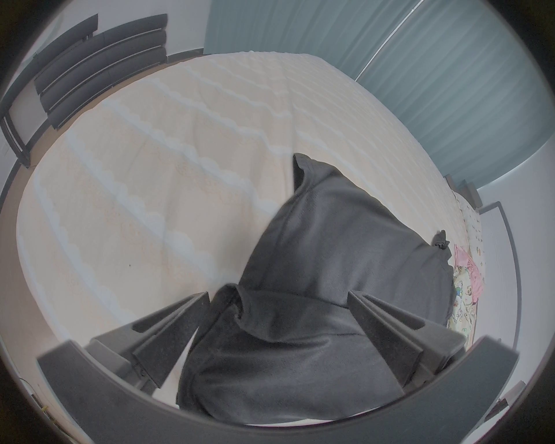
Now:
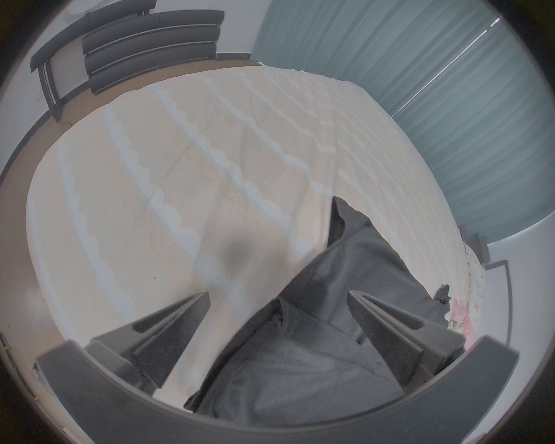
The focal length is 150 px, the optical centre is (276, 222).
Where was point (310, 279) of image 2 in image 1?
[280, 236]
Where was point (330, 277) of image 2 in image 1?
[302, 230]
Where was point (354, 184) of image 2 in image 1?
[317, 142]
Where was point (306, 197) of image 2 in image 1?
[265, 160]
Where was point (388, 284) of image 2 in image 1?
[373, 230]
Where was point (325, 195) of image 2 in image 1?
[285, 154]
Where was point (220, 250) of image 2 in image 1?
[185, 224]
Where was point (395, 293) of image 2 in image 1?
[384, 239]
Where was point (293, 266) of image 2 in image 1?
[262, 226]
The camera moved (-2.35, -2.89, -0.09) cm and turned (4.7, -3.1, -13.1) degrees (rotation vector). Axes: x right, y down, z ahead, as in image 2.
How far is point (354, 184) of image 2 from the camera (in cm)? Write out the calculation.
In image 1: (317, 142)
Lens distortion: too large to triangulate
Depth ≈ 22.0 cm
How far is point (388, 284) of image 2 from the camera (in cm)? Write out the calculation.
In image 1: (373, 230)
Lens distortion: too large to triangulate
Depth ≈ 16.3 cm
